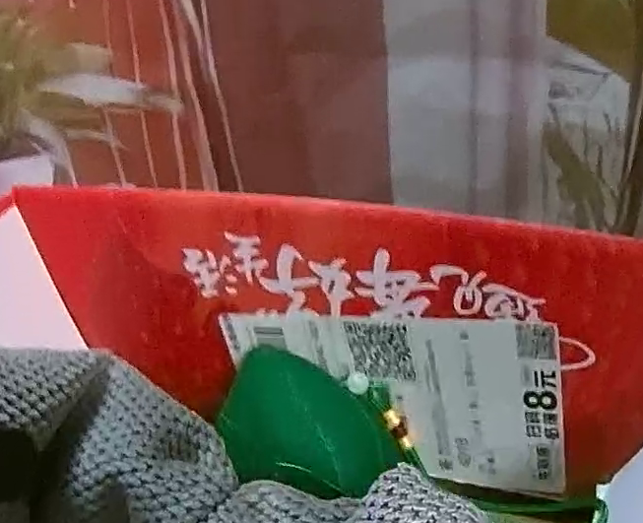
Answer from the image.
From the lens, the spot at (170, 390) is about 31.7 cm away.
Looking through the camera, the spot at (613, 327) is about 21.7 cm away.
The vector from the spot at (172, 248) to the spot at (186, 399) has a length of 7.6 cm.
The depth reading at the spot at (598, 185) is 42.1 cm.
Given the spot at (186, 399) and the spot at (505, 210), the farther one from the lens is the spot at (505, 210).
